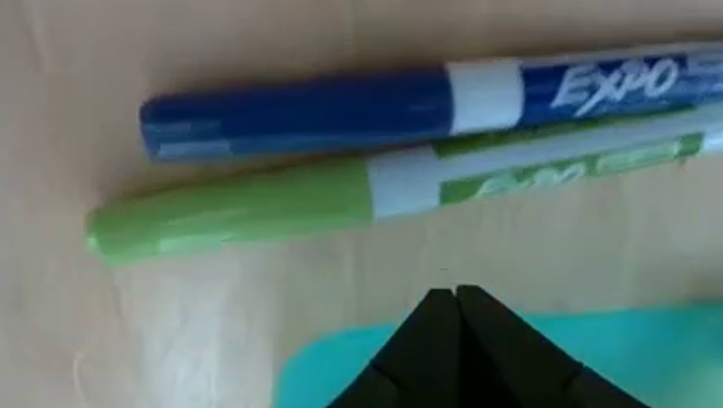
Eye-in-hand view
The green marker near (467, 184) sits 106 millimetres from the camera.
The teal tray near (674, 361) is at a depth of 136 millimetres.
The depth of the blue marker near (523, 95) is 97 millimetres.
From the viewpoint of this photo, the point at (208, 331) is 129 millimetres away.
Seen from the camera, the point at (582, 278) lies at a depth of 138 millimetres.
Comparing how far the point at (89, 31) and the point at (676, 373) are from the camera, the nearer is the point at (89, 31).
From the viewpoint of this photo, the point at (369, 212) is 106 millimetres away.
